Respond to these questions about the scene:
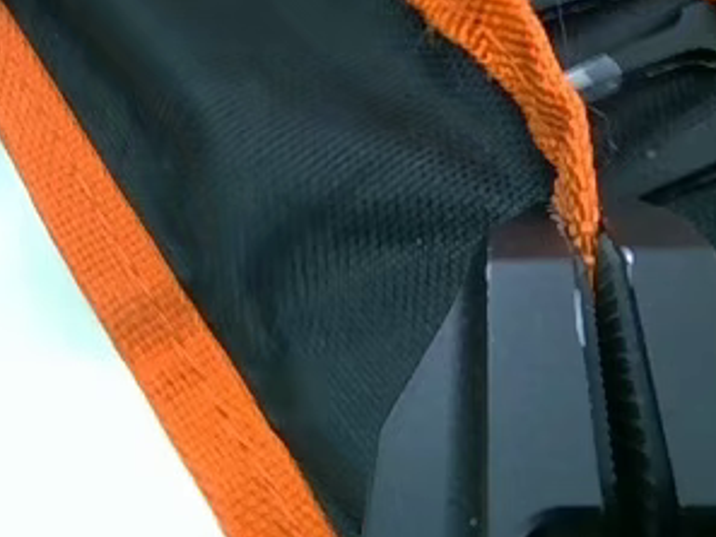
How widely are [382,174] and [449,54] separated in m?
0.021

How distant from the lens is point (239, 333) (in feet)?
0.365

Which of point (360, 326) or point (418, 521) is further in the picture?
point (360, 326)

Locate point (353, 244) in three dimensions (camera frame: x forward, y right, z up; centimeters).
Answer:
(11.1, 0.0, 0.3)

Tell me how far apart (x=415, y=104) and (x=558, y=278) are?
0.160ft

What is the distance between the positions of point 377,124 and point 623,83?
3.5cm

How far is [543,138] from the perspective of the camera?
113 millimetres

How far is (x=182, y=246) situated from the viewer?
0.388 ft

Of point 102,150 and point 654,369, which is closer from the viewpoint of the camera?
point 654,369

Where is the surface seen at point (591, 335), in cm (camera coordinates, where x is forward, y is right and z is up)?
(7.0, 1.7, -0.5)

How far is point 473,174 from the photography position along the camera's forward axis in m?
0.112

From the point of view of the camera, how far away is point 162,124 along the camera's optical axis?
125 millimetres

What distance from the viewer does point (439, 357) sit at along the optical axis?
0.240 feet

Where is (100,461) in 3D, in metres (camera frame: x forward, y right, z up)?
(0.109, -0.027, -0.020)

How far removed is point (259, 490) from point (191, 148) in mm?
43

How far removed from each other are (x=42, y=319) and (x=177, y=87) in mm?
33

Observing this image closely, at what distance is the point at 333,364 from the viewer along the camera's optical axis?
0.350ft

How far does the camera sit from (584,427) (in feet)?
0.204

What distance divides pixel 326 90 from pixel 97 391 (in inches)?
1.76

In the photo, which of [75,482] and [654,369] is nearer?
[654,369]

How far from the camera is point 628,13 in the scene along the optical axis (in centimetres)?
13.1
